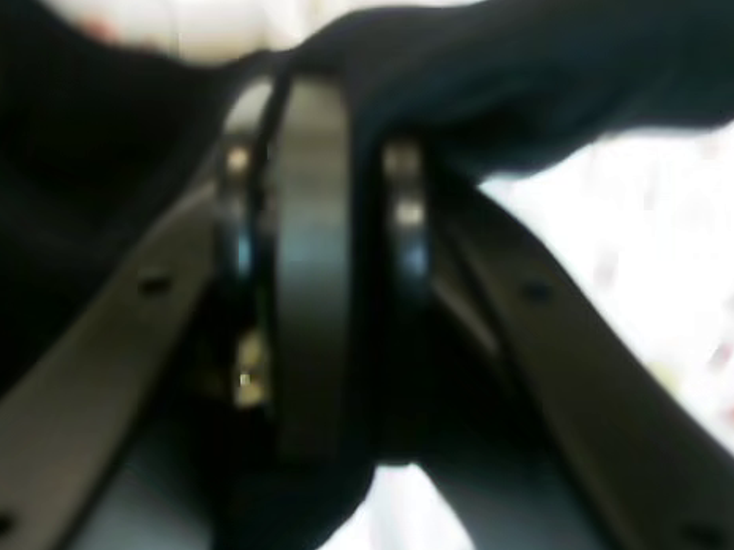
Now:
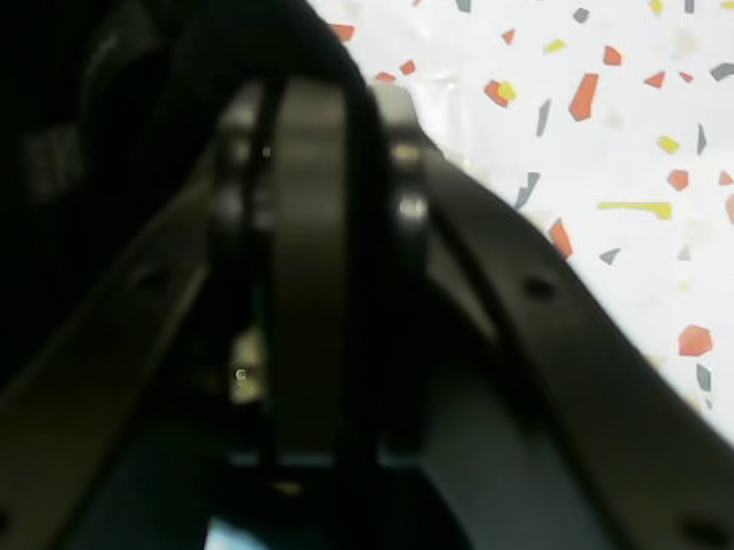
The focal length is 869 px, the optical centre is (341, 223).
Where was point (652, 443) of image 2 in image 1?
on the gripper
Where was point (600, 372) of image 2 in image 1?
on the gripper
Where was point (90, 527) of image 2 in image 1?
on the gripper
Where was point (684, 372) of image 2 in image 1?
out of view
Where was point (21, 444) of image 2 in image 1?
on the gripper
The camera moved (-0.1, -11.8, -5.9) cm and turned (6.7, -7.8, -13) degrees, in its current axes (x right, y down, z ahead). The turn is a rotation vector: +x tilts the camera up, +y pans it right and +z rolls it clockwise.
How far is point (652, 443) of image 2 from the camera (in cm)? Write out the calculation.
In image 1: it moves with the camera, so can't triangulate
Depth by eye ~ 6.6 cm
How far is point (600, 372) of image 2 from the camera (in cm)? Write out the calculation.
In image 1: it moves with the camera, so can't triangulate
Depth by eye ~ 7.3 cm
